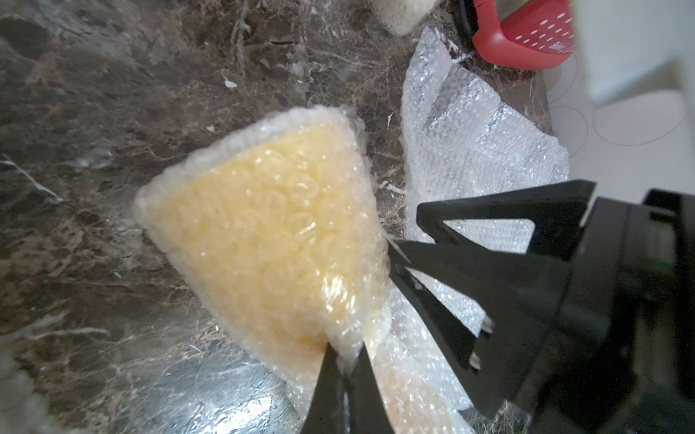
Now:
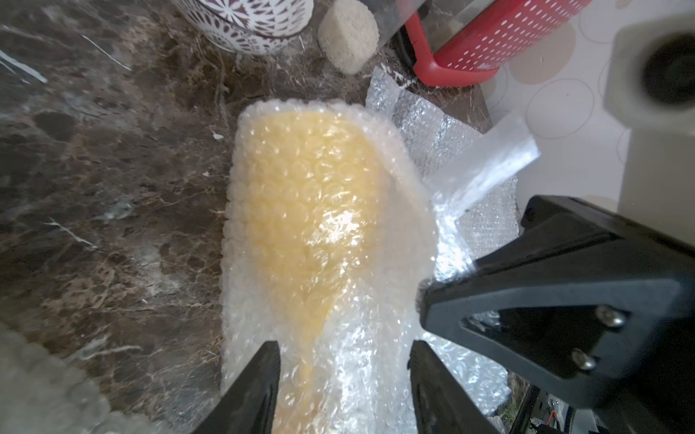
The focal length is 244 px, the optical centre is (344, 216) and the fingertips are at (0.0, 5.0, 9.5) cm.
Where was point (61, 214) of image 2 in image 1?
[19, 152]
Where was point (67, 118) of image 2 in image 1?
[39, 30]
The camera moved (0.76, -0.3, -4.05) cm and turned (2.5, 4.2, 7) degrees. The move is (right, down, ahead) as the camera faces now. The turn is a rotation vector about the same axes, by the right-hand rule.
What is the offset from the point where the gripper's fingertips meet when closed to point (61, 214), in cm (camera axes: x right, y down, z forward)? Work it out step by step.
Same point in image 1: (19, 152)
Lens distortion: small
Without the rotation = (19, 152) rotated by (-2.5, -4.2, -7) degrees = (-39, 202)
Shift in x = -39 - 61 = -100 px
Pixels from centre = -39 - 344 = -383 px
Depth = (focal length * move right - pixels from centre * move ahead) / shift = (244 * 0.76 - (-383) * (-4.05)) / (-100) = (185.44 - 1551.15) / (-100) = -1365.71 / (-100) = 13.7 cm
Right of the camera = (x - centre x) * depth / focal length = (61 - 344) * 13.7 / 244 = -15.9 cm
Down from the camera = (y - centre y) * depth / focal length = (214 - 216) * 13.7 / 244 = -0.1 cm
Offset = (right, down, depth) - fingertips = (-15.9, -0.1, 13.7) - (0.0, 5.0, 9.5) = (-15.9, -5.1, 4.2) cm
Is that point where the fingertips would close? no
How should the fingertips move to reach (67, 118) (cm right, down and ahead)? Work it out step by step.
Same point in image 1: (39, 30)
Lens distortion: small
Without the rotation = (39, 30) rotated by (-2.5, -4.2, -7) degrees = (-23, 70)
Shift in x = -23 - 67 = -90 px
Pixels from centre = -23 - 344 = -367 px
Depth = (focal length * move right - pixels from centre * move ahead) / shift = (244 * 0.76 - (-367) * (-4.05)) / (-90) = (185.44 - 1486.35) / (-90) = -1300.91 / (-90) = 14.5 cm
Right of the camera ≈ -16.5 cm
Down from the camera ≈ -5.5 cm
Offset = (right, down, depth) - fingertips = (-16.5, -5.5, 14.5) - (0.0, 5.0, 9.5) = (-16.5, -10.5, 5.0) cm
Is that point where the fingertips would close? no
